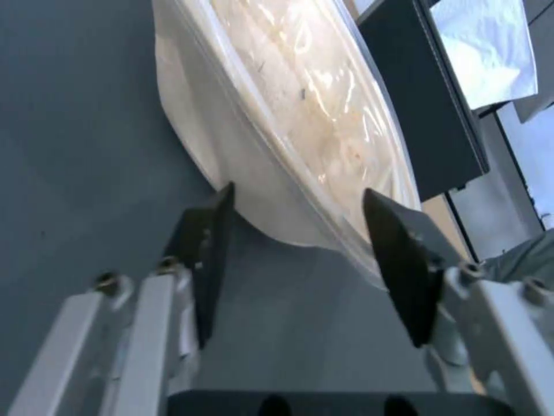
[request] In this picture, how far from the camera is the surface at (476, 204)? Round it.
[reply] 243 cm
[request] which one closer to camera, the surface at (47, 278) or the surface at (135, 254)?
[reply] the surface at (47, 278)
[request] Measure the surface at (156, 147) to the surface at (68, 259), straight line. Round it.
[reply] 6 cm
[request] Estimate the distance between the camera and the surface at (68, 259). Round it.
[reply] 11 cm
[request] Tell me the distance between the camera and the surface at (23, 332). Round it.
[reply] 10 cm
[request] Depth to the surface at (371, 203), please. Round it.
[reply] 13 cm
